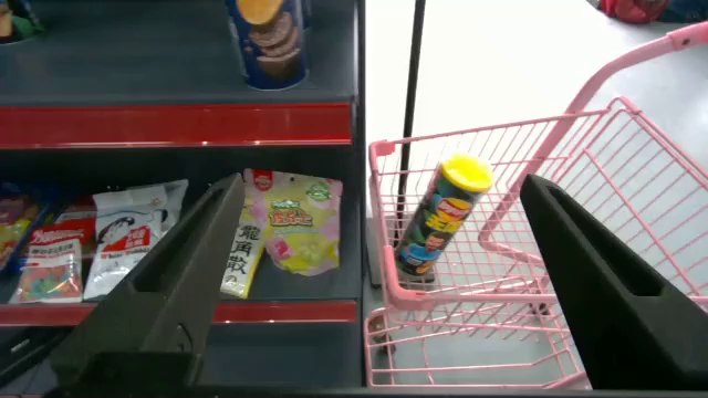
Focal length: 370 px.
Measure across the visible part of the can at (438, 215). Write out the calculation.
Real size ≈ 5.9 cm
Edge pixels: (421, 204), (458, 228)
Size in pixels = √((458 - 421)² + (228 - 204)²) = 44 px
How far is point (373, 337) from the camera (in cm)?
100.8
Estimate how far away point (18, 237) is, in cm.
72.0
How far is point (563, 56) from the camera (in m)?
2.364
